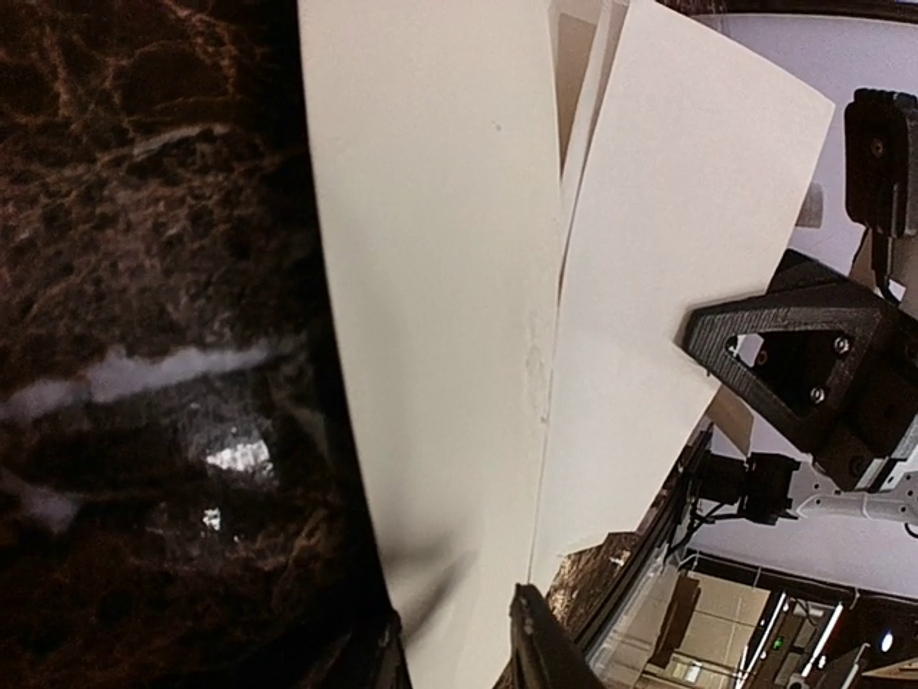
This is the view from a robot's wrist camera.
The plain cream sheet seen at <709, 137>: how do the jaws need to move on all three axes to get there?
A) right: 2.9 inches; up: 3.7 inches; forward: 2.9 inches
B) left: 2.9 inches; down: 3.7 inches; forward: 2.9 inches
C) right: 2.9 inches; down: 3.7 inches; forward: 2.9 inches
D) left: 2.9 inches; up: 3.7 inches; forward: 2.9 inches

A)

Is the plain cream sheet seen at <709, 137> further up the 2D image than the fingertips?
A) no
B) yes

B)

